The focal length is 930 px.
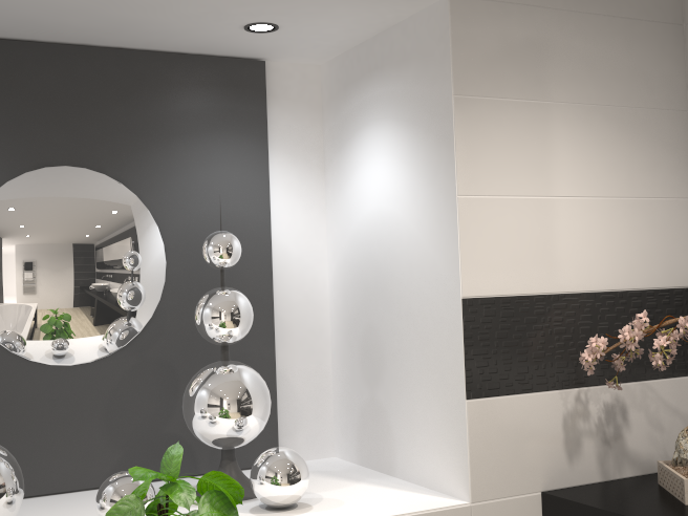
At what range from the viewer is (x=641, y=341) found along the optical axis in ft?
9.28

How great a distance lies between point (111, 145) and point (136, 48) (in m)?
0.33

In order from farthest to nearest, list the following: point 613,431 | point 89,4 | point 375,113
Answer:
point 375,113, point 613,431, point 89,4

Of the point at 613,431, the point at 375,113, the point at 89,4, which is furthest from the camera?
the point at 375,113

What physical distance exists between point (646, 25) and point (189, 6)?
1415 mm

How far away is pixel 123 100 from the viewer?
9.79ft

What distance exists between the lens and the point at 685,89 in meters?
2.96

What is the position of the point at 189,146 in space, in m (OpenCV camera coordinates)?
(-0.51, -0.37, 3.07)

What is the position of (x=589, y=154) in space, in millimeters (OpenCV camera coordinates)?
(736, -309, 2774)

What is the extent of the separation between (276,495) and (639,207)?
1392 mm

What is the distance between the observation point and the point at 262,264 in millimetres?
3172

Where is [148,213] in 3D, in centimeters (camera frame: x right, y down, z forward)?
(-63, -14, 300)

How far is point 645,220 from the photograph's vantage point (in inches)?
113

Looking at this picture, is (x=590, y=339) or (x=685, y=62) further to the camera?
(x=685, y=62)

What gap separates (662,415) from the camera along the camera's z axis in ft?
9.36

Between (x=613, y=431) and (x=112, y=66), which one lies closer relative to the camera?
(x=613, y=431)

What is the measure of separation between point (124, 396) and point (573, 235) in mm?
1474

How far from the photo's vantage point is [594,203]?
277 cm

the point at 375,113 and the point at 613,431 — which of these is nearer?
the point at 613,431

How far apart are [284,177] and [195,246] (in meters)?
0.42

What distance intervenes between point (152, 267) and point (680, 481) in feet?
5.53

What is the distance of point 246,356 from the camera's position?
313 centimetres

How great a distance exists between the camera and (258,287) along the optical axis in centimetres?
316
